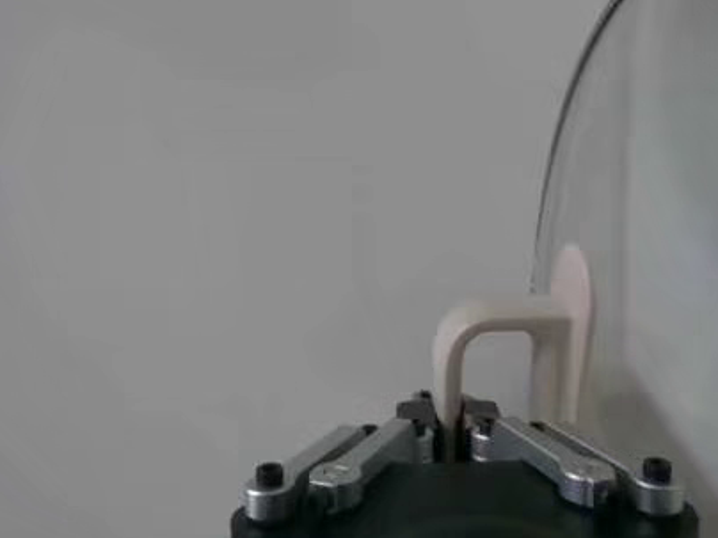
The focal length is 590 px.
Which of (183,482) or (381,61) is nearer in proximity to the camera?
(381,61)

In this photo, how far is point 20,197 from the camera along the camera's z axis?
600mm

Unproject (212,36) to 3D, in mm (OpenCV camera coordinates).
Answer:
(-130, -209, 538)

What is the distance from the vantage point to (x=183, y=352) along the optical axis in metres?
0.639

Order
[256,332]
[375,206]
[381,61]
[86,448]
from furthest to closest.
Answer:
[86,448] > [256,332] > [375,206] > [381,61]

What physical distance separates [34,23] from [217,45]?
0.537 ft

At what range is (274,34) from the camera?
1.750ft

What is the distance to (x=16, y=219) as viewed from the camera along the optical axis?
23.90 inches

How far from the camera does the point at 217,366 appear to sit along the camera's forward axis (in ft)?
2.105

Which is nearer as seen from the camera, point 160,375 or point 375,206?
point 375,206

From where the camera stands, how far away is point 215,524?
0.705m

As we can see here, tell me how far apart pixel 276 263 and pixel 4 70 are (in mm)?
301

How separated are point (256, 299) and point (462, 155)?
0.836 ft

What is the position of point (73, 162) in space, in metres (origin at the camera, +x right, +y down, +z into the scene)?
(-0.272, -0.102, 0.585)

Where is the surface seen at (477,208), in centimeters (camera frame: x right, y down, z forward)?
(11.7, -5.9, 56.8)

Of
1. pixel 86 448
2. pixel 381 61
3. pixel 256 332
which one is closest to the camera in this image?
pixel 381 61

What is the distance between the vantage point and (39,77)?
563mm

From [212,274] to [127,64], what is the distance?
0.210m

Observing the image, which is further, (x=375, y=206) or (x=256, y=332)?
(x=256, y=332)

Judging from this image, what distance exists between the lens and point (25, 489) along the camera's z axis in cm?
70.4

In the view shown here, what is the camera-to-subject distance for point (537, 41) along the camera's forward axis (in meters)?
0.517

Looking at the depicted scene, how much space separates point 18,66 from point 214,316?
0.956 ft

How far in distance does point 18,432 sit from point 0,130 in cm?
32.9
